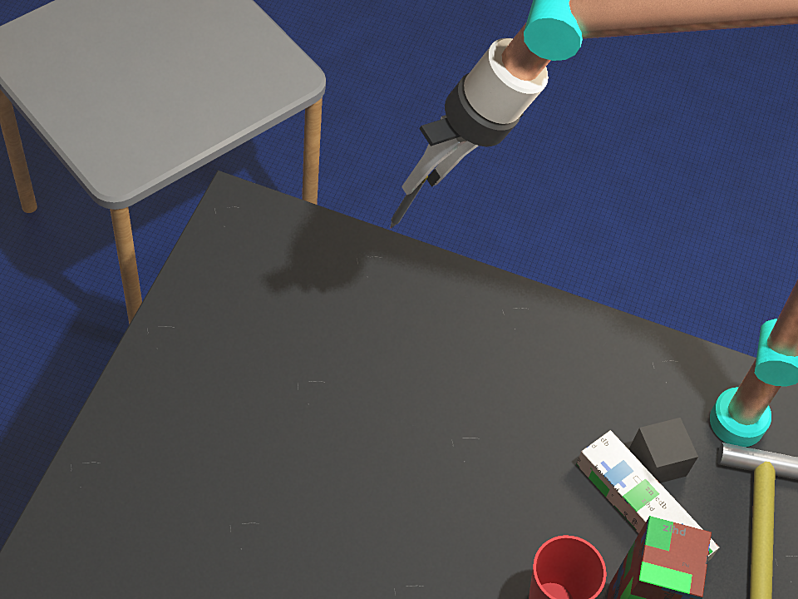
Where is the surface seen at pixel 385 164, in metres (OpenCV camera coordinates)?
(-0.028, -0.271, 2.721)

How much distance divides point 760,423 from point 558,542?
13.39 inches

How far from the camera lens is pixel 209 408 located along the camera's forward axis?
1.650m

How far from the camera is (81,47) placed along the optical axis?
221.7cm

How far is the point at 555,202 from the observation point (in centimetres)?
270.3

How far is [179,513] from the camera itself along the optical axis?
5.160ft

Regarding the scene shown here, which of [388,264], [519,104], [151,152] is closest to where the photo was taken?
[519,104]

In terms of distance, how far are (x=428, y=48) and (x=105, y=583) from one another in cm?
166.9

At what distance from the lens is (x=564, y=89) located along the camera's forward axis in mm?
2867

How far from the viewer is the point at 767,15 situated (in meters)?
1.142

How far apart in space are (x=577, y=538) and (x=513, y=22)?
1.718 meters

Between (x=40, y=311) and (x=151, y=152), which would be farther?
(x=40, y=311)

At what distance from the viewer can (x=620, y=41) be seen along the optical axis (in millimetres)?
2956

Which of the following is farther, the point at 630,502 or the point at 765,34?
the point at 765,34

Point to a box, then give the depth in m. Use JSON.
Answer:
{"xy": [663, 563], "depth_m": 1.376}

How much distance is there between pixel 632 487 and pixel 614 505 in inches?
1.47

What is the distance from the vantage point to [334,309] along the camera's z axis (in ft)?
5.707

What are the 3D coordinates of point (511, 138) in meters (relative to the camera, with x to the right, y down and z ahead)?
(0.232, -0.331, 2.783)
